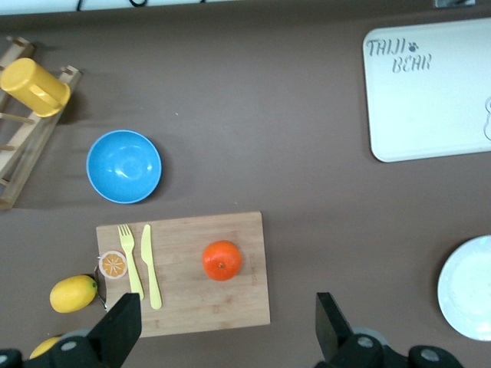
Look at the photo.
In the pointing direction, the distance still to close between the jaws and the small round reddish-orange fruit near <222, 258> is 37 centimeters.
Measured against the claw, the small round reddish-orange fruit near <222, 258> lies left.
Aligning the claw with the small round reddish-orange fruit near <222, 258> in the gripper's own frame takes 4 centimeters to the left and 10 centimeters down.
